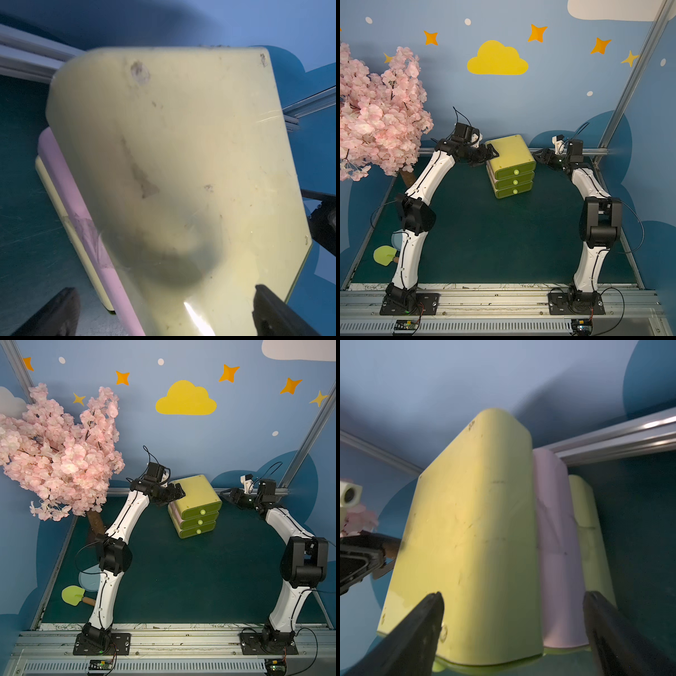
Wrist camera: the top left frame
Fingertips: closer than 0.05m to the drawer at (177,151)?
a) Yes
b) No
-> b
